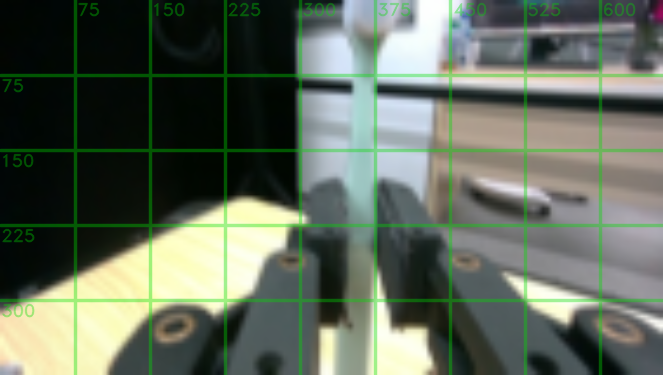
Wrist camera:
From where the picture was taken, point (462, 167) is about 4.6 feet away.
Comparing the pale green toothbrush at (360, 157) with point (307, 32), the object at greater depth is point (307, 32).
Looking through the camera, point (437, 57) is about 4.1 feet away.
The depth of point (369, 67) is 0.3 feet.
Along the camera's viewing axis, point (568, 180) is 4.0 feet out.
